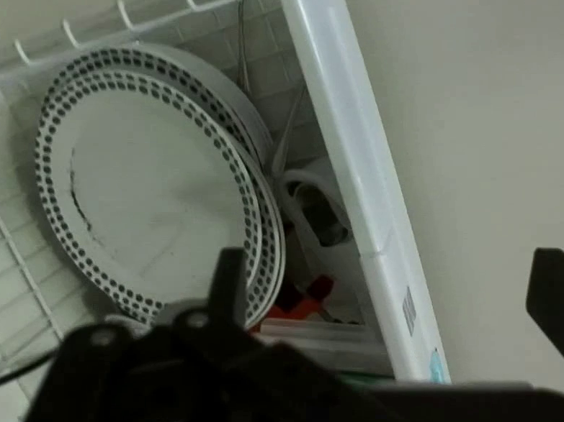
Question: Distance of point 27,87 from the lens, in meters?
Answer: Roughly 0.596 meters from the viewpoint.

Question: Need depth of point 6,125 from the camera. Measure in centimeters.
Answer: 60.4 centimeters or so.

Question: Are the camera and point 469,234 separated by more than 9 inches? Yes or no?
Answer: Yes.

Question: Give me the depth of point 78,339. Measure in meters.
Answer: Maybe 0.105 meters.

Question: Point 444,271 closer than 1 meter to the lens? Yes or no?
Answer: Yes.

